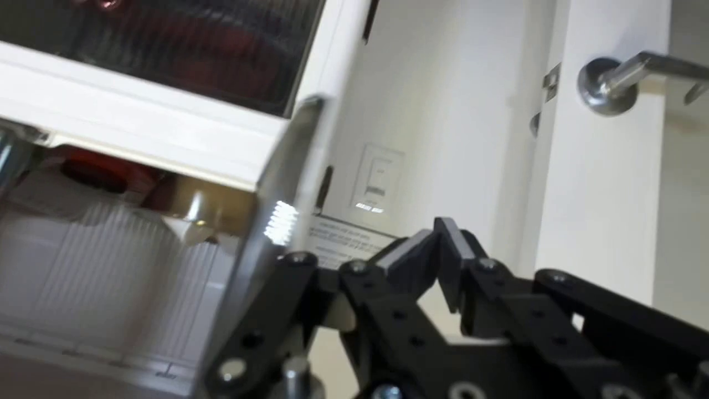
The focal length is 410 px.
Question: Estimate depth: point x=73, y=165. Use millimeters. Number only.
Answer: 459

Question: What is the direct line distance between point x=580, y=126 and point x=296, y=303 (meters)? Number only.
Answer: 0.605

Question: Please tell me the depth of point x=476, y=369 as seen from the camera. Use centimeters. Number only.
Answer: 7.9

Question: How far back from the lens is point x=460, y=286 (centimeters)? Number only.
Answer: 11.8

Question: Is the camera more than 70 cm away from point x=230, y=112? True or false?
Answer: false

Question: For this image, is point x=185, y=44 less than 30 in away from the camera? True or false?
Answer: true

